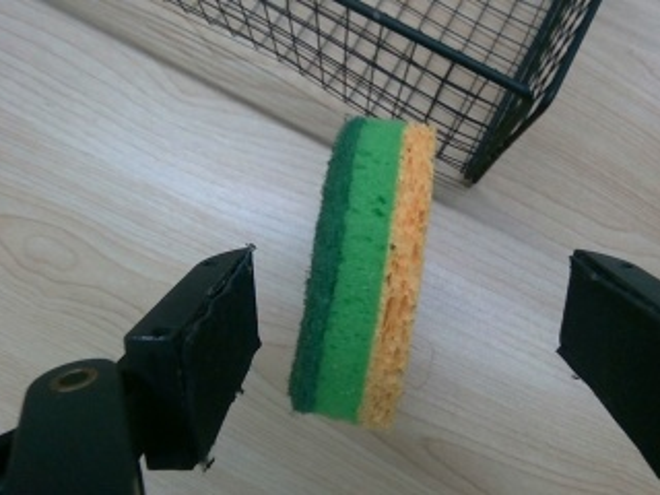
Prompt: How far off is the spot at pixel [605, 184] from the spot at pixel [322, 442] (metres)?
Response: Around 0.179 metres

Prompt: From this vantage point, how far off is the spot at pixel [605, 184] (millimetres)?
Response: Around 208 millimetres

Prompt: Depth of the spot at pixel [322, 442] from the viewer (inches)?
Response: Around 7.5 inches

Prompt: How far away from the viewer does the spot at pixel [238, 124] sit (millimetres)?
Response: Around 220 millimetres

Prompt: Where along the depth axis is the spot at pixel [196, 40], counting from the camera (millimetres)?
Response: Around 229 millimetres

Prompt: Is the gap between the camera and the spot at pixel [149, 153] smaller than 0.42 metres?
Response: Yep

